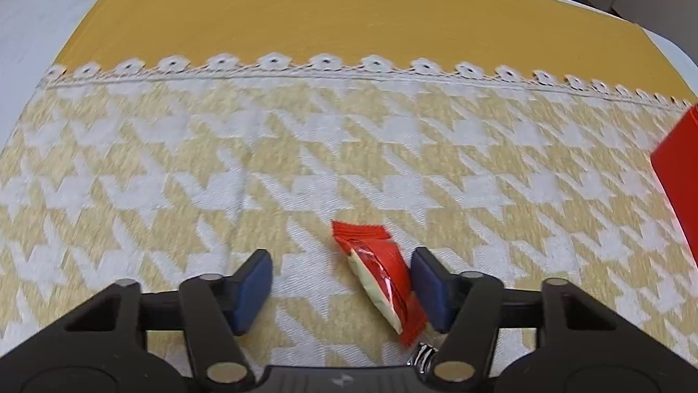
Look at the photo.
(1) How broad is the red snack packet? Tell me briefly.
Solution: 0.8 inches, roughly.
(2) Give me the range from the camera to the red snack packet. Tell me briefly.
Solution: 5.9 inches from the camera.
